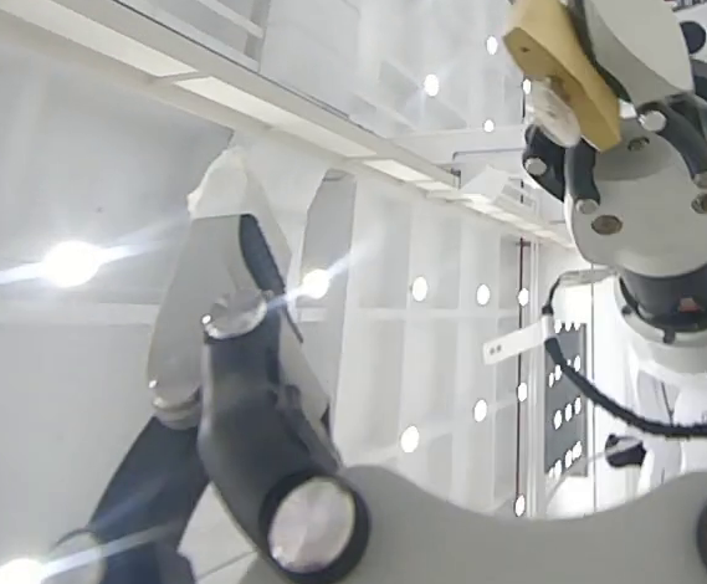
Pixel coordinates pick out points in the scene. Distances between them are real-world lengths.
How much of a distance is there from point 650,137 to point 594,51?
55mm

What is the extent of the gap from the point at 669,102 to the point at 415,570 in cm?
17.1

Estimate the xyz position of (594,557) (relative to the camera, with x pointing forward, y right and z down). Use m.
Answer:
(0.063, 0.024, 0.026)

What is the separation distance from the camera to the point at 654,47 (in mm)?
154

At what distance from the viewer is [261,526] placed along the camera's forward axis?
0.075 m

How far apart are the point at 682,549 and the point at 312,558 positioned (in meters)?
0.036

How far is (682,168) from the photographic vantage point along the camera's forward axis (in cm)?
18.8

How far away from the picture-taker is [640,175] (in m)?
0.196

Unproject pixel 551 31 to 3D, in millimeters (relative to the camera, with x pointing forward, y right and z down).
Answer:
(152, 54, -72)

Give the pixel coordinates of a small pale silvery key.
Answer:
[554,117]

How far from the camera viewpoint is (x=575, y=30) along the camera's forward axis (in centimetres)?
15.9

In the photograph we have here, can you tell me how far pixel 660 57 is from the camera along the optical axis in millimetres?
153

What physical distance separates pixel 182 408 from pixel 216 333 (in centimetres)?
1.1

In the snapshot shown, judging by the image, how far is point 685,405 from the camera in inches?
11.13

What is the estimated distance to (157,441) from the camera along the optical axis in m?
0.099
